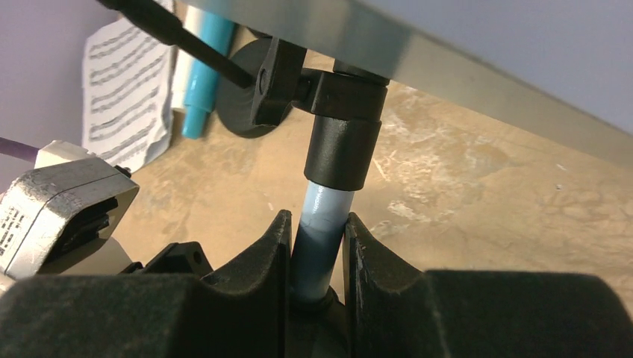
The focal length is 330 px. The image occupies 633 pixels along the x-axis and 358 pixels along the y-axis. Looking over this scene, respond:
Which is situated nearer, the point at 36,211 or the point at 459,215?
the point at 36,211

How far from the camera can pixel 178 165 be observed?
39.9cm

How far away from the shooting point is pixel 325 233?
130 millimetres

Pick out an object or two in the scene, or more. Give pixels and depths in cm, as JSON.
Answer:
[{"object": "black collar", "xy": [345, 146], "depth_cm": 12.2}, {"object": "blue pole", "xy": [322, 224], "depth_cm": 13.0}]

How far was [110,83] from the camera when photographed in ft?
1.696

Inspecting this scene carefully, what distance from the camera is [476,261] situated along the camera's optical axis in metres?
0.220

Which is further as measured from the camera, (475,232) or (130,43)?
(130,43)

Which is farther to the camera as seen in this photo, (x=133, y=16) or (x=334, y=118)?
(x=133, y=16)

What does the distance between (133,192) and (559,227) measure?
242 millimetres

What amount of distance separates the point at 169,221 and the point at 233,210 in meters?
0.105

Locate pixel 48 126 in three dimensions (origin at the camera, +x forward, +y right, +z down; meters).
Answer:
(0.529, -0.452, -0.096)

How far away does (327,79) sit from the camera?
0.110m

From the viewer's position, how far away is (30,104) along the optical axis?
509 millimetres

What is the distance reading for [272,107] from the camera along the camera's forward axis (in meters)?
0.114

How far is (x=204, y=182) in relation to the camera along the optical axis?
37.0 cm

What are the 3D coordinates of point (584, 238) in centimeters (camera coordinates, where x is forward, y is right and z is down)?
(19.3, 15.8, 3.3)

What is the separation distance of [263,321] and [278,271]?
2.2 cm

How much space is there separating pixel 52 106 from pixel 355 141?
2.062 feet
